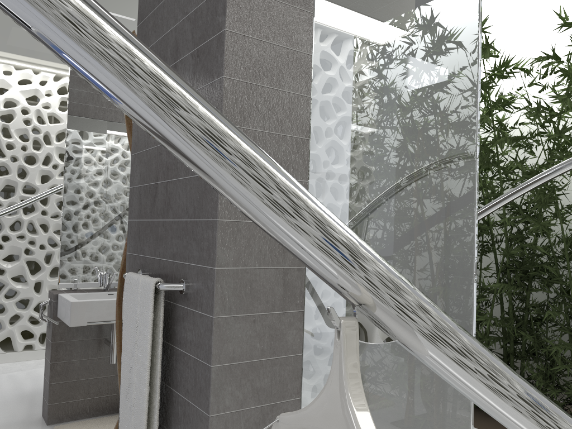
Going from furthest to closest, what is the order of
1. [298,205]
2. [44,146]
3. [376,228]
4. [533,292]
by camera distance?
[44,146]
[533,292]
[376,228]
[298,205]

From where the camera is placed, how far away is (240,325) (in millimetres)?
1401

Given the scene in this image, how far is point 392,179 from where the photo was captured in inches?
69.4

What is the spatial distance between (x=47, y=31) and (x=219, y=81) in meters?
1.01

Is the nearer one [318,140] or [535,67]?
[318,140]

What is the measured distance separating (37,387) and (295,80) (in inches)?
143

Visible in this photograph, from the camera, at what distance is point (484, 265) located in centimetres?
525

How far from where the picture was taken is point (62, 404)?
3.25 metres

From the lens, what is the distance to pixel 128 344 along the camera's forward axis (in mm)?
1670

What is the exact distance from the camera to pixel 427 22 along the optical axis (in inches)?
73.9

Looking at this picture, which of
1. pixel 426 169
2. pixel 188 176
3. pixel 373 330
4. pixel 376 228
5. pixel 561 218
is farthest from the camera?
pixel 561 218

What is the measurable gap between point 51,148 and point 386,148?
470 cm

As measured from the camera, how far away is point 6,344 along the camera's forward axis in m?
5.50

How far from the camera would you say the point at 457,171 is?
1.97 m

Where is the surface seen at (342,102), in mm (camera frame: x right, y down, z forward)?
(185, -369, 1631)

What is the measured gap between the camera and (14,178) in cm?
520

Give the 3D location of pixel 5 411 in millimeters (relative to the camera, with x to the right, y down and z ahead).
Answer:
(-1931, 1361, 3414)

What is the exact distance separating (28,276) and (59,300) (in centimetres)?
243

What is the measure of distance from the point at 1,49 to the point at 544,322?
224 inches

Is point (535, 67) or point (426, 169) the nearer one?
point (426, 169)

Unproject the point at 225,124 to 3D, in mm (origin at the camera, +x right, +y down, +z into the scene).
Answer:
(-55, -82, 452)

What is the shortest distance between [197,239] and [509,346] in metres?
3.86

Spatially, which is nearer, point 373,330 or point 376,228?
point 373,330
